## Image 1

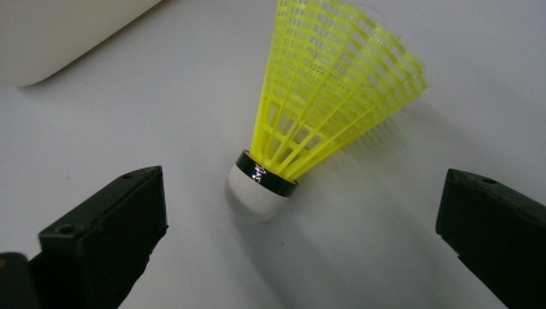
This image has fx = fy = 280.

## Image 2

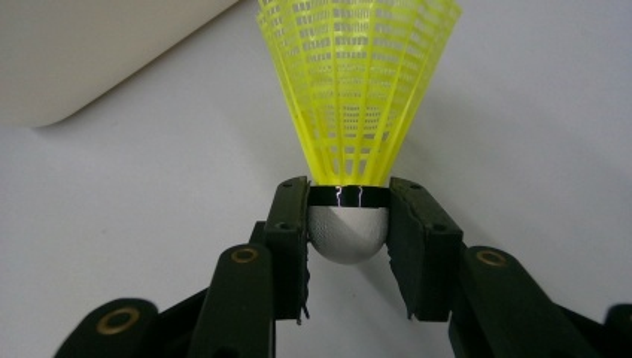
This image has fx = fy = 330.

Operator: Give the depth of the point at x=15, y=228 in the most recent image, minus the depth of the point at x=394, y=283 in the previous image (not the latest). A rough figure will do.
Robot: 2 inches
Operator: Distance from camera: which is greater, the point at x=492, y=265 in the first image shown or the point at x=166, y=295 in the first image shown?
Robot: the point at x=166, y=295 in the first image shown
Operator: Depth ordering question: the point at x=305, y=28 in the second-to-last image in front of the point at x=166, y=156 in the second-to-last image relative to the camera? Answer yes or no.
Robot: yes
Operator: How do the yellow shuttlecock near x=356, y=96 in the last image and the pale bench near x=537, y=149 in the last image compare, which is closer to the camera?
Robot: the yellow shuttlecock
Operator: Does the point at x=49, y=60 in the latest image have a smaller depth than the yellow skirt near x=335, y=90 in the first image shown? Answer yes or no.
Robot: no
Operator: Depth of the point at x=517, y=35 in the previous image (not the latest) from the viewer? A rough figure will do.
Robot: 5 inches
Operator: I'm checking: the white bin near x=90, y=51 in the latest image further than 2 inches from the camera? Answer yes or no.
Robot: yes
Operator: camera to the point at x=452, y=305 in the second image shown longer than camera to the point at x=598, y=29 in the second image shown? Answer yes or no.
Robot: no
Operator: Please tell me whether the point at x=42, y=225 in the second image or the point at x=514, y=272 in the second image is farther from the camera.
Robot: the point at x=42, y=225 in the second image
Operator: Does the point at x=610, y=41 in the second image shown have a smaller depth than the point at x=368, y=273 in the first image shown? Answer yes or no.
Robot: no
